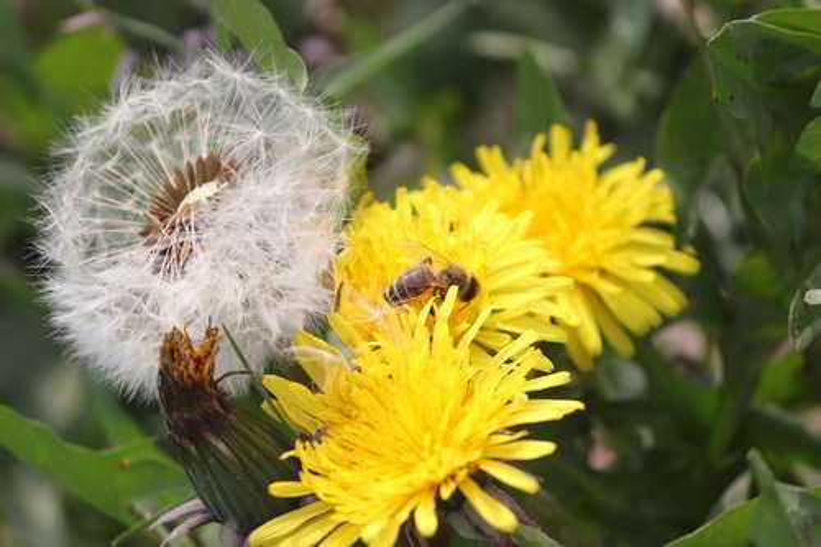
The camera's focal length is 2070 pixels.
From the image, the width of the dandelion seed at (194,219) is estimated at 0.05 m.
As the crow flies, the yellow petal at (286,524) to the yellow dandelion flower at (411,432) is 0.02 m.
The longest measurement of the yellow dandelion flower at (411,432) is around 0.04 m.
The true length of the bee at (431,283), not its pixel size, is 0.01 m.
